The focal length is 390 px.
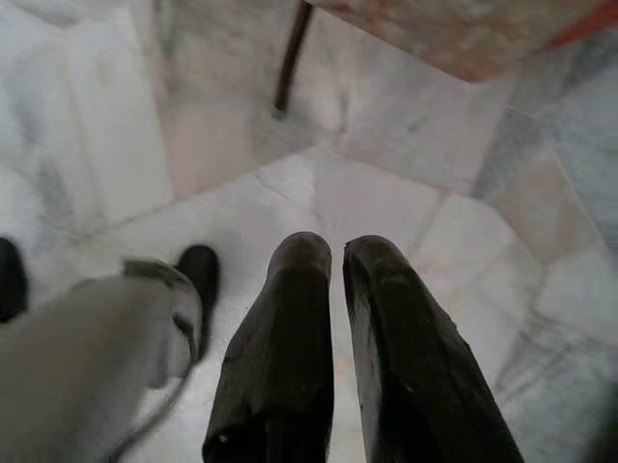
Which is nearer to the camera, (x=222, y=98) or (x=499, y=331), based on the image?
(x=222, y=98)

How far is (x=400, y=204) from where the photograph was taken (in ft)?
2.21

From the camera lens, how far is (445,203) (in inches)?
26.78

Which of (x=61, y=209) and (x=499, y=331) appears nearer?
(x=61, y=209)

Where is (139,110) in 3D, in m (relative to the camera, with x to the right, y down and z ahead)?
(-0.273, -0.187, 0.629)

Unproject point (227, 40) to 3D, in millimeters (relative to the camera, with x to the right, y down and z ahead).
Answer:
(-132, -306, 638)

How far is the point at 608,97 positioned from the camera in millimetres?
713

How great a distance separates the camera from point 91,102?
0.62 metres

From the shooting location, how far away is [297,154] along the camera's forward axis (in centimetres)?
65.5

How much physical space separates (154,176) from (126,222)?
0.292 feet

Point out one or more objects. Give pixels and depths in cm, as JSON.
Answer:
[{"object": "floor", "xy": [415, 231], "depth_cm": 67.8}]

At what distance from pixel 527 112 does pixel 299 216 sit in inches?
17.84

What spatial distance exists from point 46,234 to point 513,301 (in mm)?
814

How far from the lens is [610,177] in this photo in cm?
71.3

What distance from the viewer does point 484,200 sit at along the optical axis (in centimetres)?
68.8

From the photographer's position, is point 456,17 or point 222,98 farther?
point 222,98

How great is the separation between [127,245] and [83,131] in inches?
7.71

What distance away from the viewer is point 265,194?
65.2 cm
